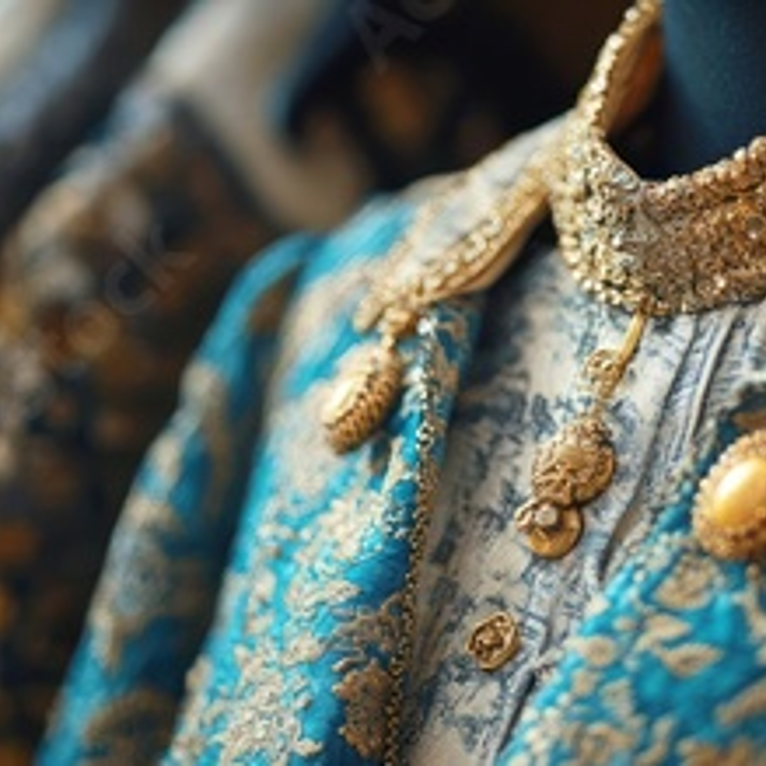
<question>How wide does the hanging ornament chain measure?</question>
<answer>Approximately 23 mm.</answer>
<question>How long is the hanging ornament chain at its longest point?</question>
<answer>Approximately 80 mm.</answer>
